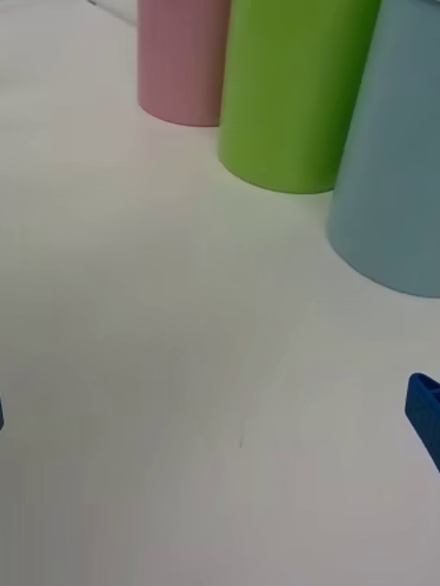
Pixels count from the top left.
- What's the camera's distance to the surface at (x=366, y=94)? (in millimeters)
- 404 millimeters
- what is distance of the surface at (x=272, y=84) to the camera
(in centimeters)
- 47.4 centimeters
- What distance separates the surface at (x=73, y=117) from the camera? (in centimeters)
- 61.6 centimeters
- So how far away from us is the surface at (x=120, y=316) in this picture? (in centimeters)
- 39.7 centimeters
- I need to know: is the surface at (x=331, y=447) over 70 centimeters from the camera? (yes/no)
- No
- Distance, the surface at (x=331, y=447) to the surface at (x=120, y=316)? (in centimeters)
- 16.9 centimeters
